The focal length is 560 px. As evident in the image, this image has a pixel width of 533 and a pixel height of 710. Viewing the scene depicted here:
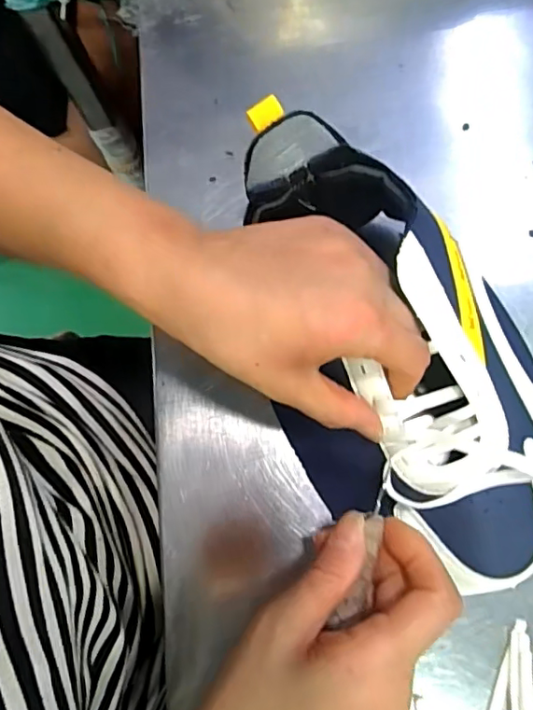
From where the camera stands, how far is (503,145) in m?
0.35

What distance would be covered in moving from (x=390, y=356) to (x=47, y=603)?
0.16 m

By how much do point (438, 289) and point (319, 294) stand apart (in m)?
0.07

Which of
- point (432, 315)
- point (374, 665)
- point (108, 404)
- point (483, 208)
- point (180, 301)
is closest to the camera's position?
point (374, 665)

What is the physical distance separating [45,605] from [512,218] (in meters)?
0.32

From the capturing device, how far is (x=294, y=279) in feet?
0.75

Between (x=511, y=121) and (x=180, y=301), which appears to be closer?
(x=180, y=301)

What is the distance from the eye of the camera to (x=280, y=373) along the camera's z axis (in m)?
0.24

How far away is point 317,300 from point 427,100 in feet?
0.71

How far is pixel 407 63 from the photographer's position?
0.37m

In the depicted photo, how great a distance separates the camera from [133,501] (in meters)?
0.37

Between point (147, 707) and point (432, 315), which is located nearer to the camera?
point (432, 315)

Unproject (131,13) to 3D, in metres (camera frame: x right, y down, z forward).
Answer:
(-0.107, -0.272, 0.455)

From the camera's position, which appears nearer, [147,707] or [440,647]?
[440,647]

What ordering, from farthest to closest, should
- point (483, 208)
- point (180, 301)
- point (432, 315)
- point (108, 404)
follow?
point (108, 404) > point (483, 208) > point (432, 315) > point (180, 301)

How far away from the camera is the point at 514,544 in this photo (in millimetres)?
266

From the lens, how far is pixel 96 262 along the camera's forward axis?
231 millimetres

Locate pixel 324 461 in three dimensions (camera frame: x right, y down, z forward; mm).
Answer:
(32, 58, 301)

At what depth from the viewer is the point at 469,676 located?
0.29 metres

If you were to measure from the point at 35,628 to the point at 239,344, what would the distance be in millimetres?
122

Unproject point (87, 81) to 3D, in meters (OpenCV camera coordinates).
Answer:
(-0.173, -0.265, 0.556)

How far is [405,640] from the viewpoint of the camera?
0.20 metres

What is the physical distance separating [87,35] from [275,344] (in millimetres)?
565
